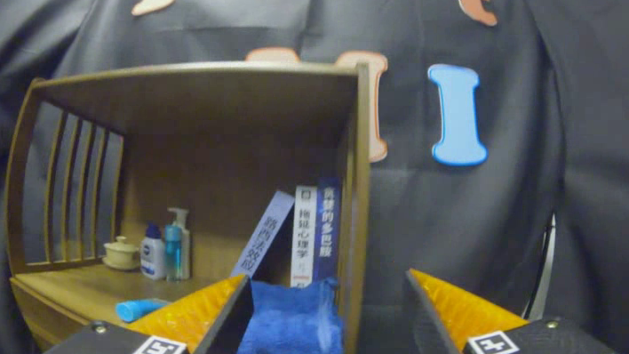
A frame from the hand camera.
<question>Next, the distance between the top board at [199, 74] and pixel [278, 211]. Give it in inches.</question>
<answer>Approximately 10.3 in</answer>
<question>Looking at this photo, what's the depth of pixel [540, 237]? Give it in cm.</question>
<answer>Approximately 64.5 cm</answer>
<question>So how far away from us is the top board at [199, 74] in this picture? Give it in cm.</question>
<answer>Approximately 32.3 cm</answer>
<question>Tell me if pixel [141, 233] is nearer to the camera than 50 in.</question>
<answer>Yep</answer>
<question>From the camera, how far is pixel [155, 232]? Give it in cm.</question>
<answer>Approximately 53.7 cm</answer>
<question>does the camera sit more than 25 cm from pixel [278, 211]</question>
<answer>Yep</answer>
